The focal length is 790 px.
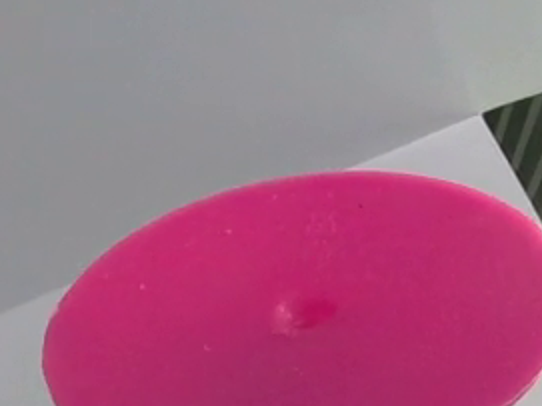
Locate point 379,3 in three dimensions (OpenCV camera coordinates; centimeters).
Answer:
(10.3, -18.5, 75.5)

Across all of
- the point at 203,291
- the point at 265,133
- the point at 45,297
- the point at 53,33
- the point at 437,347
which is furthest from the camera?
the point at 45,297

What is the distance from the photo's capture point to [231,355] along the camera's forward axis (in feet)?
0.347

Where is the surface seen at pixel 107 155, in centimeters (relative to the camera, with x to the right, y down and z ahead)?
(-15.3, -4.3, 78.0)

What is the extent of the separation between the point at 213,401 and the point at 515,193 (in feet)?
3.053

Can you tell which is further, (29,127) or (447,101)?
(447,101)

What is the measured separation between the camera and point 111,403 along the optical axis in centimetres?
10.1

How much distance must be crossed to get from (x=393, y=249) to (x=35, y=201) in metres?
0.719

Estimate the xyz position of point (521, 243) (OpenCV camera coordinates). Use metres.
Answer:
(0.036, 0.006, 0.110)

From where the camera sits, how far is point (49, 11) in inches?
24.60

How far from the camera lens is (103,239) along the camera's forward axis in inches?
34.99

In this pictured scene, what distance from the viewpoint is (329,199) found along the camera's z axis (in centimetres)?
13.4

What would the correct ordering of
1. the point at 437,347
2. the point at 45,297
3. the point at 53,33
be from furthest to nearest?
the point at 45,297, the point at 53,33, the point at 437,347

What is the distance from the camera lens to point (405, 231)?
0.396 ft

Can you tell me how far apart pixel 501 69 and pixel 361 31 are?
244 mm

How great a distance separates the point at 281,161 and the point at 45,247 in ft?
0.885

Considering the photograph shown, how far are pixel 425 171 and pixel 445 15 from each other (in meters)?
0.231

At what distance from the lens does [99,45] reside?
669 mm

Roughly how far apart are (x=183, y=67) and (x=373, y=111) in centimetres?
26.0

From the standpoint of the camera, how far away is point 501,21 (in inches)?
33.62

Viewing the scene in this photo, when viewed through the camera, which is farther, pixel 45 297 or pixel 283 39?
pixel 45 297

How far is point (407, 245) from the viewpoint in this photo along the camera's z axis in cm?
11.7

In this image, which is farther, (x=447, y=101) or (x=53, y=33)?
(x=447, y=101)
